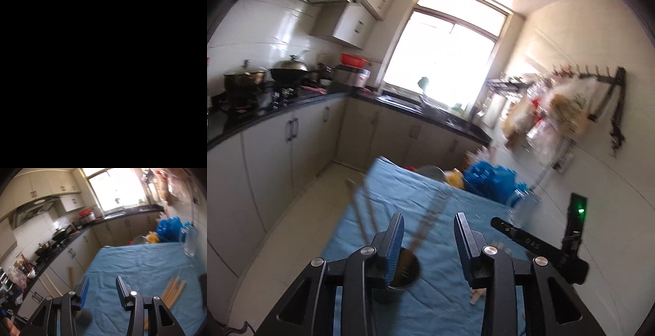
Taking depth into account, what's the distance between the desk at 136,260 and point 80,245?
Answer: approximately 1.04 m
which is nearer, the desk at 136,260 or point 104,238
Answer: the desk at 136,260
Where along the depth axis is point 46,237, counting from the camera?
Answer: approximately 1.19 m
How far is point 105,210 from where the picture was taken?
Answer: approximately 1.81 m
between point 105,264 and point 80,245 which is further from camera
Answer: point 80,245
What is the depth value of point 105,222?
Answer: approximately 1.39 m
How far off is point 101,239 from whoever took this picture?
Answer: approximately 1.68 m
